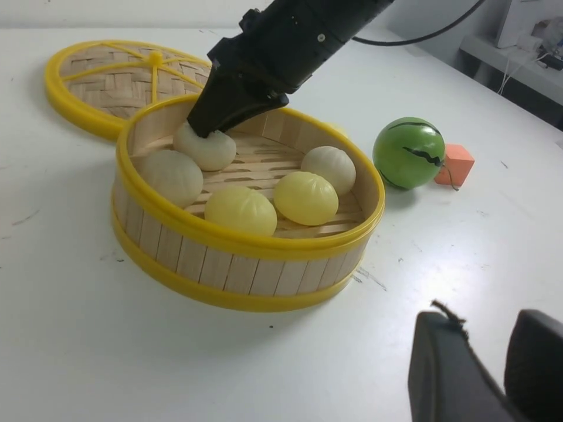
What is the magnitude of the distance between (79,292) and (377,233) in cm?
27.8

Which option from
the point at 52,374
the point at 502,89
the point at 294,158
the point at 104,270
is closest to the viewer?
the point at 52,374

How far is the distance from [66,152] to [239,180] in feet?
0.528

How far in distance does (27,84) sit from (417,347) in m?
0.561

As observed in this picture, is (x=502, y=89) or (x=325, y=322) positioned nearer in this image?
(x=325, y=322)

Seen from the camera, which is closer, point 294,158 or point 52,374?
point 52,374

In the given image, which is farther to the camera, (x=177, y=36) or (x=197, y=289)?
(x=177, y=36)

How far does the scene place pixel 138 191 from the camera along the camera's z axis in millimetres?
365

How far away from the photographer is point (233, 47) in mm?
386

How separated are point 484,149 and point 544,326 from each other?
0.688 m

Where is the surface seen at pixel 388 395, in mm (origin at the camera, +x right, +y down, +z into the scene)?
(72, 125, 358)

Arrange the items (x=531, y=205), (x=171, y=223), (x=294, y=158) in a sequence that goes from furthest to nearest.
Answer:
1. (x=531, y=205)
2. (x=294, y=158)
3. (x=171, y=223)

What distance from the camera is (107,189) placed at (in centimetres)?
45.6

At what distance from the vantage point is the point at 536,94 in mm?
1362

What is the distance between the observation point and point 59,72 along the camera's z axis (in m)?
0.562

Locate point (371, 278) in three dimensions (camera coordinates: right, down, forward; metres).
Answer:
(0.077, 0.058, 0.453)

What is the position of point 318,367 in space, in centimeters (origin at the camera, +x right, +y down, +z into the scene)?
(2.5, 10.7, 36.1)

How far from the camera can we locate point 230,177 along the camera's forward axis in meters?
0.471

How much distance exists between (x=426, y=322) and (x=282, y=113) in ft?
1.414

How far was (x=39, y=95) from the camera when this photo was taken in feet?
1.802

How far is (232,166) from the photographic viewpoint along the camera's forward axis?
488 mm

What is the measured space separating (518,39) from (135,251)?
141.5 centimetres

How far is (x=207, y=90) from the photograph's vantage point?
1.359ft
